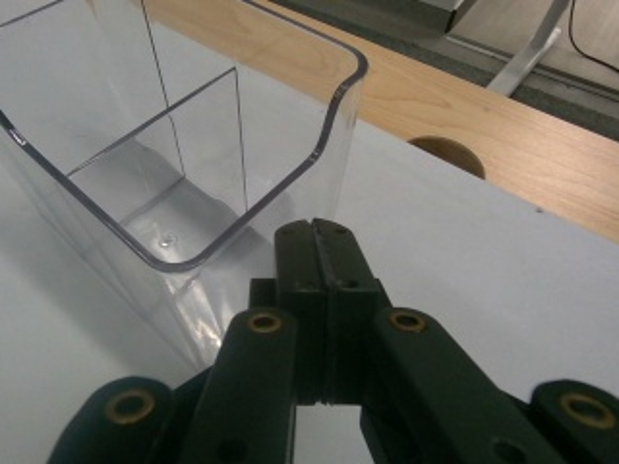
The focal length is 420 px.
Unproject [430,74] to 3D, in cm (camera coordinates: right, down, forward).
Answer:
(8.2, -10.8, 29.4)

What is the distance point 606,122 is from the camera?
1.280 metres

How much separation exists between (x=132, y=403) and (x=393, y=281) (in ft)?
0.438

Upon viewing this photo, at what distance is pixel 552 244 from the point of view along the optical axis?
19.3 cm

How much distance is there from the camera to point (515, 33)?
151.3 cm

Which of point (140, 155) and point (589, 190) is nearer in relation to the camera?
point (140, 155)

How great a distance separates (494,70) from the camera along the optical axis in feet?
4.565

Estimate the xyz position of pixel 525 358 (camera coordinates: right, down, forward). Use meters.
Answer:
(0.079, 0.047, 0.162)

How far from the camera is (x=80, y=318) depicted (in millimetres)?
156

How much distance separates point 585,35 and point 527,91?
1.362 ft

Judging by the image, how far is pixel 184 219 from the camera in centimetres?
18.8

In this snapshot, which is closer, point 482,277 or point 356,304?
point 356,304

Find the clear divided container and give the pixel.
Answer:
(155, 174)

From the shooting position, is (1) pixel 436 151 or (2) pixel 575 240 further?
(1) pixel 436 151

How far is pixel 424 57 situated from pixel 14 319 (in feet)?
4.862

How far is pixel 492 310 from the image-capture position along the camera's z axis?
0.172 metres

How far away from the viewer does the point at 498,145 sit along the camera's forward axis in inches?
10.10

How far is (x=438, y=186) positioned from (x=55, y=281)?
177mm
